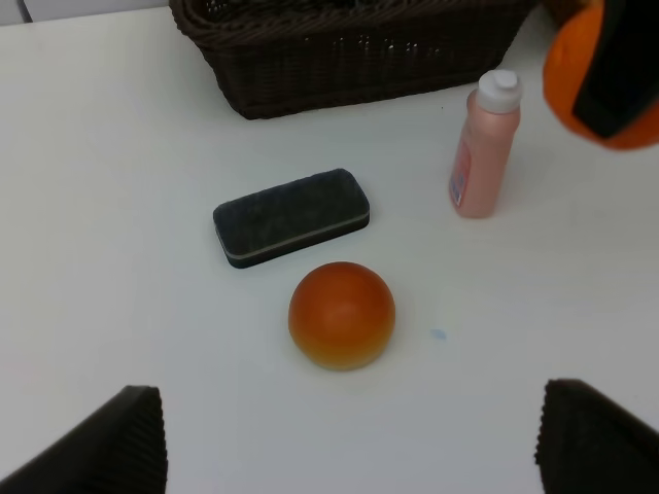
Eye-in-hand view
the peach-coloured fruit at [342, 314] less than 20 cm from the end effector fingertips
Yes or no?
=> No
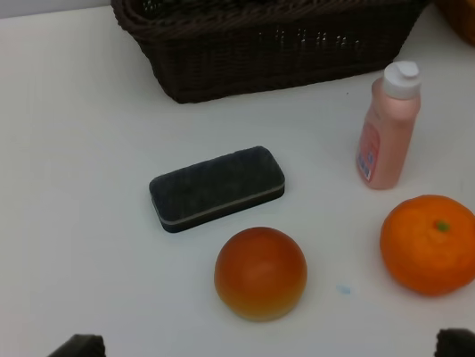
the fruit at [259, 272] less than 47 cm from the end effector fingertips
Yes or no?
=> Yes
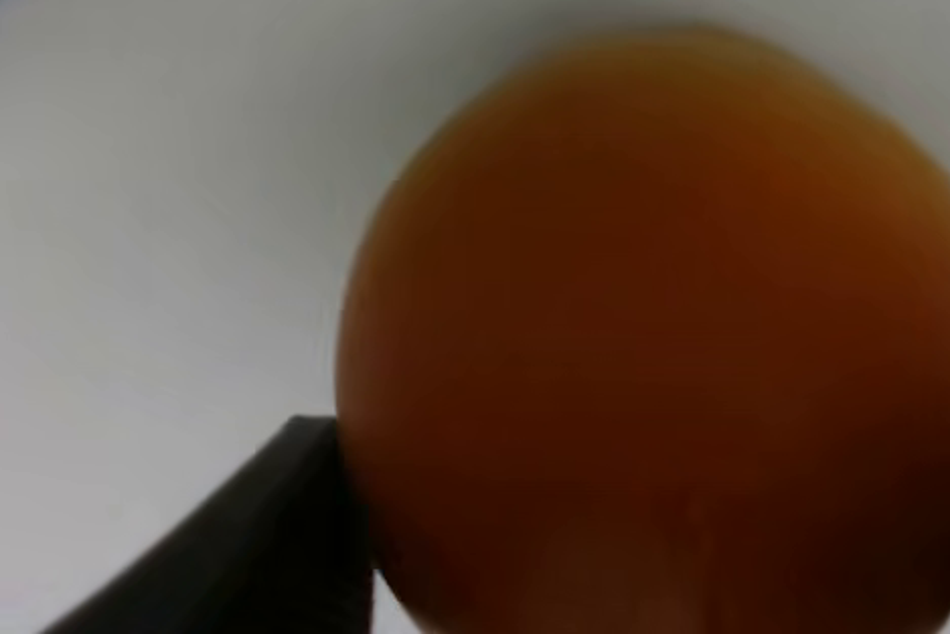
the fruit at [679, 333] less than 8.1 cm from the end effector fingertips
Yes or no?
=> Yes
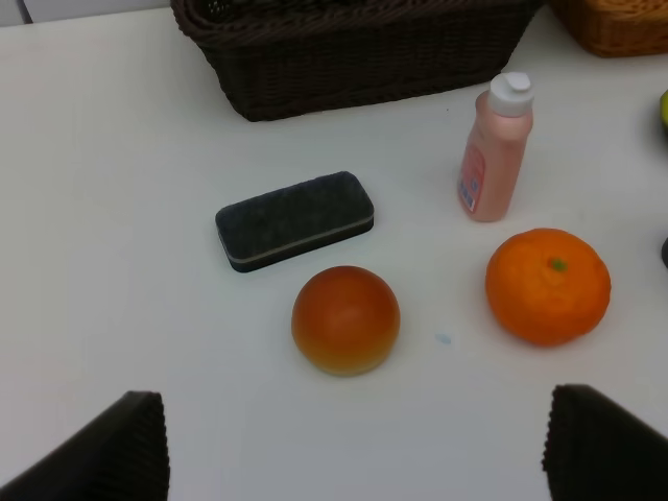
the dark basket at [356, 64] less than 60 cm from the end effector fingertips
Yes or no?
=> Yes
